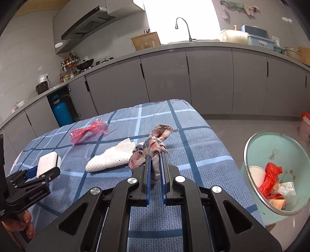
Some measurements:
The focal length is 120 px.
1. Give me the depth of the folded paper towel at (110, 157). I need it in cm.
21.1 centimetres
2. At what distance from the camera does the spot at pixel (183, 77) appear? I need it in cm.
99.9 centimetres
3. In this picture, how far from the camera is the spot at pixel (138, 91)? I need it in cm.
120.8 centimetres
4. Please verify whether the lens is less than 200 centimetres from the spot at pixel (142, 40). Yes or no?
Yes
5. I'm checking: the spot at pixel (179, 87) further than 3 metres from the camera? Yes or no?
No
